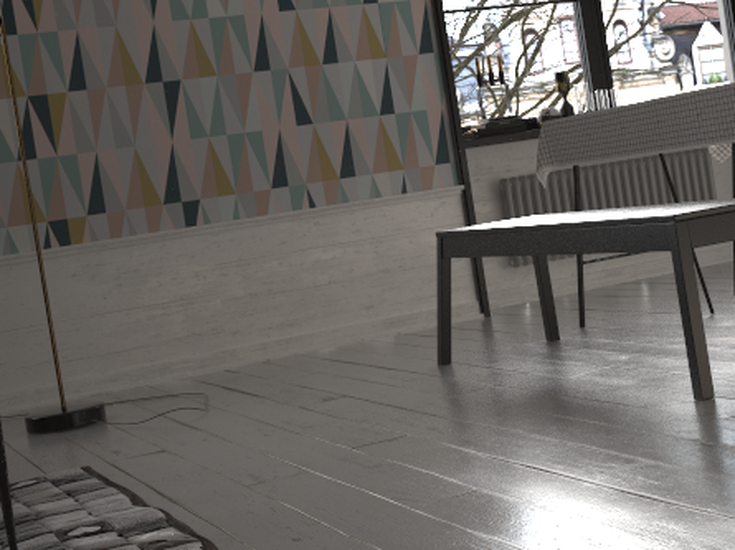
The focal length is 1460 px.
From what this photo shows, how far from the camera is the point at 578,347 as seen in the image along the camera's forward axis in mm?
4903

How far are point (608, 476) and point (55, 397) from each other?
3.45 metres

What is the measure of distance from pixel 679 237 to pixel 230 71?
3.00 m

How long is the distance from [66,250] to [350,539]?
3.40m

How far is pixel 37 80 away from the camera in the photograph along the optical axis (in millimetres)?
5874

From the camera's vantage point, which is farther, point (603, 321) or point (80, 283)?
point (80, 283)

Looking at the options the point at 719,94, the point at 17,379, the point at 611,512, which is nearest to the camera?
the point at 611,512

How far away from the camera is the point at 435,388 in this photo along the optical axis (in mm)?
4513

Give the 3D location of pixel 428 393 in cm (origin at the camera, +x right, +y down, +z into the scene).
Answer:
(19, 36, 442)

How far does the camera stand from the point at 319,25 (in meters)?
6.27

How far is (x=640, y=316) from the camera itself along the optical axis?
5.53m

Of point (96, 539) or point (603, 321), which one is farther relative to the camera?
point (603, 321)

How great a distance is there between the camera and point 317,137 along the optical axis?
20.5ft

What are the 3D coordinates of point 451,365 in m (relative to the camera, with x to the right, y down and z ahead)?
(0.29, 0.31, 4.99)

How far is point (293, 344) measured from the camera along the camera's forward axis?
6.21 metres

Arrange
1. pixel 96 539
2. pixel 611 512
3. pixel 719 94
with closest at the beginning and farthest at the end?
pixel 611 512 → pixel 96 539 → pixel 719 94

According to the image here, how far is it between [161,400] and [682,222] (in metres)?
2.44

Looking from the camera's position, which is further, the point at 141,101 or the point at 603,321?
the point at 141,101

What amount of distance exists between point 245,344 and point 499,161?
1559mm

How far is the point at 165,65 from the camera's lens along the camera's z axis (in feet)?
19.8

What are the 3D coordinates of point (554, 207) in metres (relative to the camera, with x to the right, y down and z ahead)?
(0.88, -0.32, 6.89)

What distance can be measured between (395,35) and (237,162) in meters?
0.91

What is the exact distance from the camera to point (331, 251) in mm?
6278
